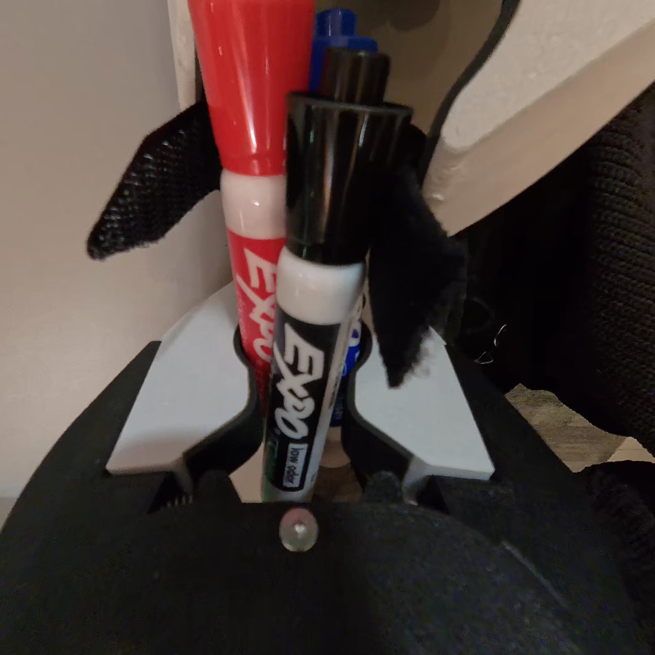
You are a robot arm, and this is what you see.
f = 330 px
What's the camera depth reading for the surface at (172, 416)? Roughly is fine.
Approx. 3 inches
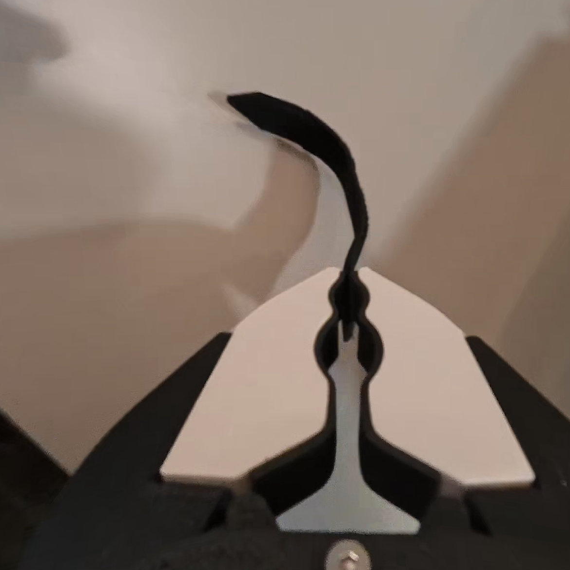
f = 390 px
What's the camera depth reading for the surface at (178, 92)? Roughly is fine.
Approx. 8 inches
